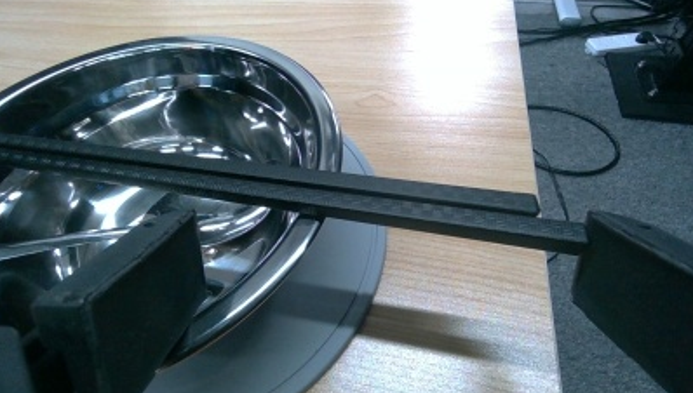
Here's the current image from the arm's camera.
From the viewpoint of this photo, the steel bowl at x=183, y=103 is 16 centimeters away.
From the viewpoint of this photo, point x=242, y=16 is 27 centimeters away.
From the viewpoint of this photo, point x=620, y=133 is 103 centimeters away.
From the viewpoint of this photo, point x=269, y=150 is 15 centimeters away.
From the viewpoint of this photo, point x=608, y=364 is 70 centimeters away.
